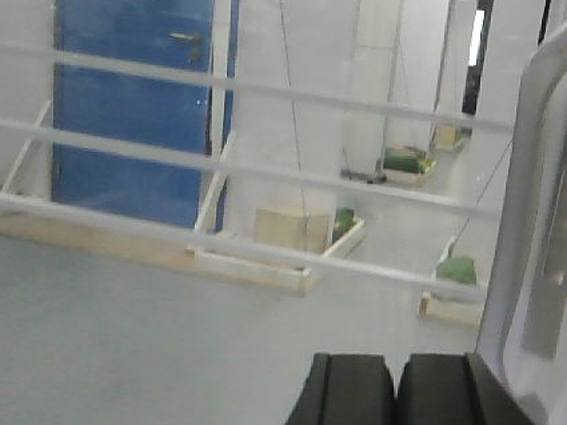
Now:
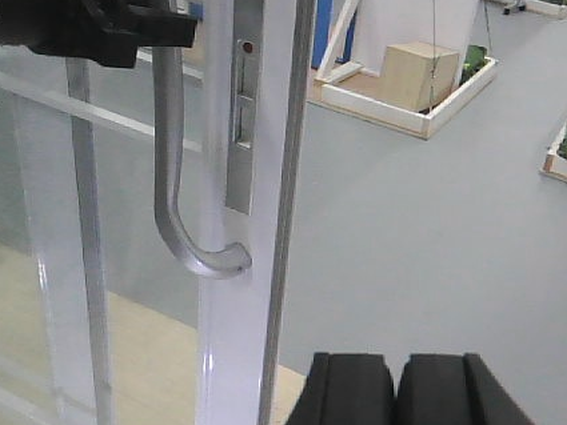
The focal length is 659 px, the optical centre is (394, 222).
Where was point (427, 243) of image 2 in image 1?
hidden
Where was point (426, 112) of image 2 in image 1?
[302, 269]
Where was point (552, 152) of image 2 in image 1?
[426, 296]
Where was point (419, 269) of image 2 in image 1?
hidden
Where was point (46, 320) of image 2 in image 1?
out of view
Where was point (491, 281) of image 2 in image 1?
hidden
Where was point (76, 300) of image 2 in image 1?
out of view
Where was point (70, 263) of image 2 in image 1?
out of view
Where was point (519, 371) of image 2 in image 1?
out of view
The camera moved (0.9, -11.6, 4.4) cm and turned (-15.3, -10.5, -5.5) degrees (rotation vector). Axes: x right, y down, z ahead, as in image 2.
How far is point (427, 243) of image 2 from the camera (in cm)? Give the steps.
Same point in image 1: hidden, so can't triangulate
Depth by eye ≈ 213.7 cm
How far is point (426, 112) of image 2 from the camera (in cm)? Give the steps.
Same point in image 1: (302, 269)
Lens distortion: small
Corrected for the turn = (302, 269) rotated by (15.3, 10.5, 5.5) degrees = (428, 88)
Parallax in y = 88 - 112 = -24 px
Pixels from centre = 88 - 222 = -134 px
Depth = (focal length × move down - pixels from centre × move ahead) / parallax = (659 × (-11.6) - (-134) × 4.4) / (-24) = (-7644.4 - (-589.6)) / (-24) = -7054.8 / (-24) = 293.9 cm
